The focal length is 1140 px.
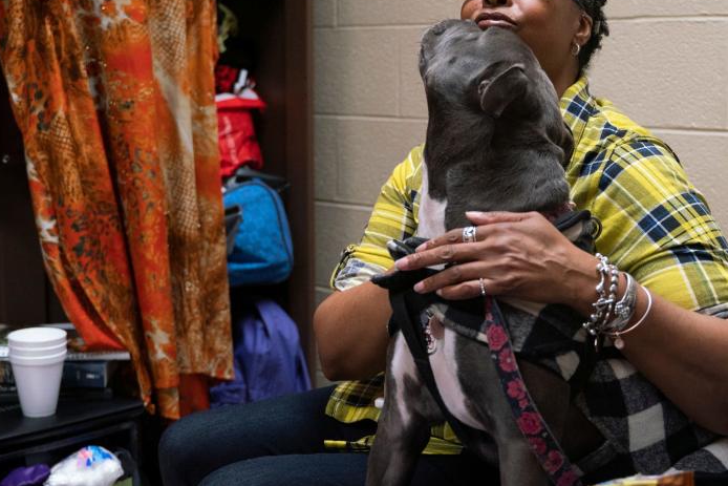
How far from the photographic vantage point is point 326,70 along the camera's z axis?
3.29m

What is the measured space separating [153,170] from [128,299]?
12.4 inches

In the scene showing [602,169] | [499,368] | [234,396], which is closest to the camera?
[499,368]

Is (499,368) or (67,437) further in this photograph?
(67,437)

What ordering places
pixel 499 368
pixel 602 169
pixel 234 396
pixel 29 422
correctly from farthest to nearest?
pixel 234 396, pixel 29 422, pixel 602 169, pixel 499 368

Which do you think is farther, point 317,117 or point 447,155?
point 317,117

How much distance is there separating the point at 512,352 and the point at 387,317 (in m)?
0.42

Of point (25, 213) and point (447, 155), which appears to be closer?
point (447, 155)

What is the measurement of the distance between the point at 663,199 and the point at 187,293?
1.60m

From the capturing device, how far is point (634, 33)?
8.28 feet

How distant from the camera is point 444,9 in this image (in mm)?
2933

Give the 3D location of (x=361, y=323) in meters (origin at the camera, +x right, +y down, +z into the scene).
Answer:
(0.00, 0.12, 1.73)

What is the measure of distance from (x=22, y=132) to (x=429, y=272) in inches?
60.3

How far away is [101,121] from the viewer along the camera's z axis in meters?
2.70

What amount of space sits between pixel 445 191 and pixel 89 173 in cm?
145

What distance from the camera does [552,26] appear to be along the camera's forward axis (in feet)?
5.52

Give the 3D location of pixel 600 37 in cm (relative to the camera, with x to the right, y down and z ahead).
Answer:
(39, -34, 183)

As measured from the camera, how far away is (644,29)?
2.50m

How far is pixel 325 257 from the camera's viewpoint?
3.35 meters

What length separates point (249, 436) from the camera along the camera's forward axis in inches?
77.6

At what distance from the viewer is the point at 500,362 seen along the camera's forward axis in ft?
4.32

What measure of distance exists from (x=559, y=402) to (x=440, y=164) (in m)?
0.33

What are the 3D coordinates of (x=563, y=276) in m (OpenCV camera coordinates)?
(0.24, 0.04, 1.34)
